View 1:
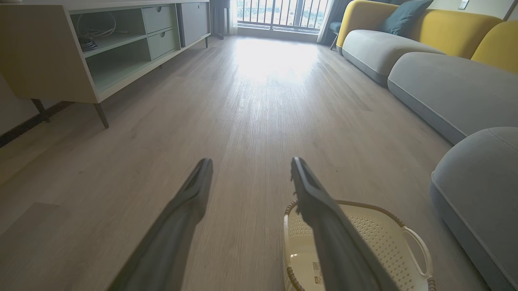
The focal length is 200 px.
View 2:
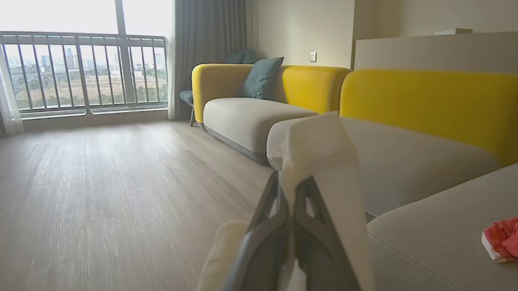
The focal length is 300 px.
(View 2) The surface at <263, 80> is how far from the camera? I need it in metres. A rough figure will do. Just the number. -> 2.6
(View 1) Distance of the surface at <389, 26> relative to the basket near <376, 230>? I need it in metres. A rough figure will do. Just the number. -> 2.5
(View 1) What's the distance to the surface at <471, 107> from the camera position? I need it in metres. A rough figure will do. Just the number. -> 0.9
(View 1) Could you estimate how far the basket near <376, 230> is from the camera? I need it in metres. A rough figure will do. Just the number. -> 0.5
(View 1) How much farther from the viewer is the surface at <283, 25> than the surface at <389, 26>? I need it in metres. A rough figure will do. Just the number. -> 1.2
